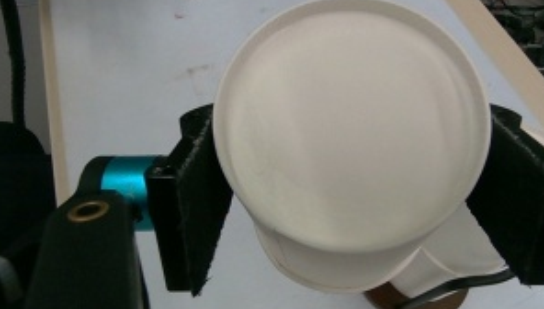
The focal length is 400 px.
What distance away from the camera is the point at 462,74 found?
0.293 ft

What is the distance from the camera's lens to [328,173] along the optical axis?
0.293ft

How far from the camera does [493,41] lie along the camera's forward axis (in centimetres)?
51.7

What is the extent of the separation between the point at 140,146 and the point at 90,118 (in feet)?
0.214

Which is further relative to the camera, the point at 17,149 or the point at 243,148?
the point at 17,149

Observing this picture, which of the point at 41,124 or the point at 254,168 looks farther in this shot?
the point at 41,124

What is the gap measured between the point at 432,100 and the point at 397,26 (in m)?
0.020

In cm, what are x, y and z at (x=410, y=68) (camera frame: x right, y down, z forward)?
(3.4, -2.1, 9.4)

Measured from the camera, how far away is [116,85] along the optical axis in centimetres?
46.3

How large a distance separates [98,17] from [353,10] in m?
0.497

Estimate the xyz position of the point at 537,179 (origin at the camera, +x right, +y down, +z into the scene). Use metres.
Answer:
(0.053, 0.005, 0.075)

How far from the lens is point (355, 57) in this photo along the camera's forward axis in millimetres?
97

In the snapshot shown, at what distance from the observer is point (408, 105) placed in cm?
9.2

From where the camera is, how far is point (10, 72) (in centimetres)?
131.7

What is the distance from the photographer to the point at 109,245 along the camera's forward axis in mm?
66

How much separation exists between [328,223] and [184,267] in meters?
0.032

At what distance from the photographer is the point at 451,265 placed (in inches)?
9.80

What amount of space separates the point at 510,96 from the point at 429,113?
0.447 metres

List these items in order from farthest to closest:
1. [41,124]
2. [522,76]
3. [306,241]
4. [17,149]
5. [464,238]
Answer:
[41,124]
[17,149]
[522,76]
[464,238]
[306,241]

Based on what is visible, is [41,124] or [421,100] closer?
[421,100]

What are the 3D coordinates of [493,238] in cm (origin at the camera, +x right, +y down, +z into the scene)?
(5.4, 2.1, 9.3)

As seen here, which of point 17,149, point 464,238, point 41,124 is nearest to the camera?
point 464,238

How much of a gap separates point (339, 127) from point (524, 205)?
44mm
